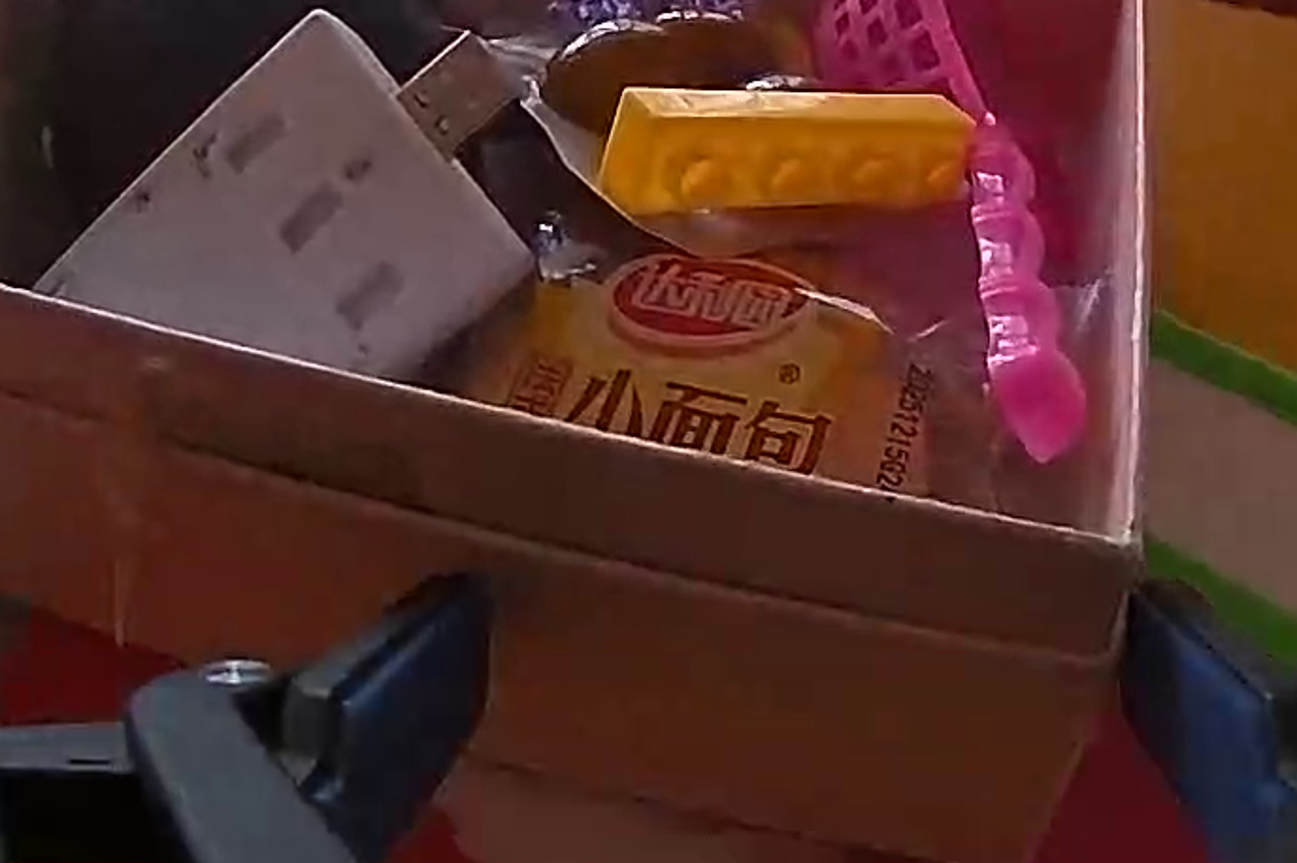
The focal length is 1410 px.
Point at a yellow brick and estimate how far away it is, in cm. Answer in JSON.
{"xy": [787, 147], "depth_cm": 22.1}
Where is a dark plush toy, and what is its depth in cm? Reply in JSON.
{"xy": [181, 12], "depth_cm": 22.3}
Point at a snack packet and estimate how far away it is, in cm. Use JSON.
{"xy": [690, 392], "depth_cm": 19.6}
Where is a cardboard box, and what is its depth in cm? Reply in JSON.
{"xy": [594, 598], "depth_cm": 13.7}
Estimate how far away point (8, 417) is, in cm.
14.4
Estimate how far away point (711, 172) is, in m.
0.218
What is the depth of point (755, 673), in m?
0.140
